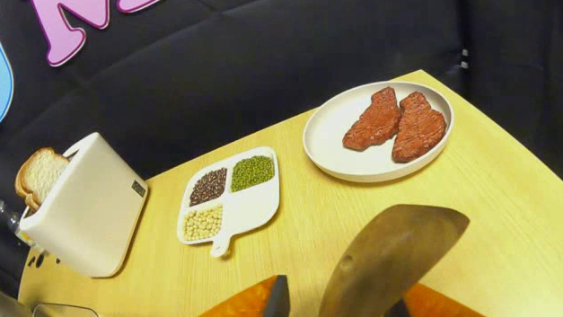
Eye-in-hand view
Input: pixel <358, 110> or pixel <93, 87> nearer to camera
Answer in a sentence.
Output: Between pixel <358, 110> and pixel <93, 87>, the one that comes first in depth is pixel <358, 110>.
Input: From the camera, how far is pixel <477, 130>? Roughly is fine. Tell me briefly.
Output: The image puts pixel <477, 130> at a depth of 29 cm.
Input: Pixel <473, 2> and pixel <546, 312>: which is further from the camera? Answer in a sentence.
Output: Between pixel <473, 2> and pixel <546, 312>, the object deeper in the scene is pixel <473, 2>.
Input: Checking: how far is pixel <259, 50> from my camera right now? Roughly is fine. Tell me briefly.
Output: The z-distance from the camera to pixel <259, 50> is 53 cm.
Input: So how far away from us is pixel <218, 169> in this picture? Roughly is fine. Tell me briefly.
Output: Pixel <218, 169> has a depth from the camera of 44 cm.
